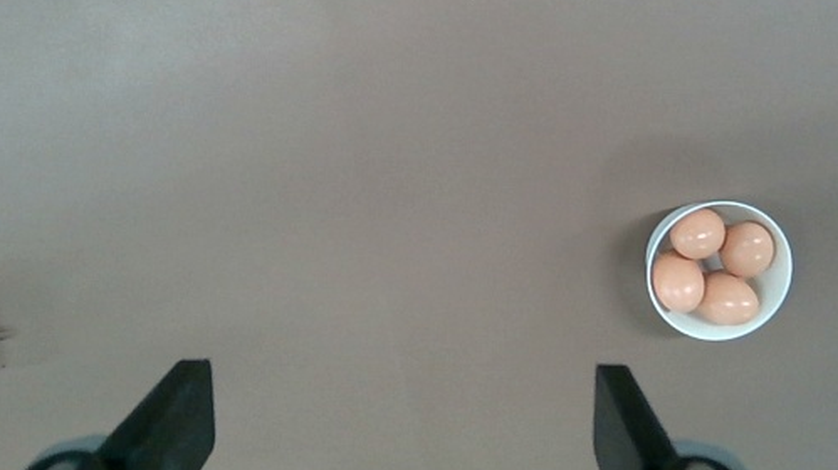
[INFO] sideways move to the orange-brown egg seen at (729,299): 23.4 centimeters right
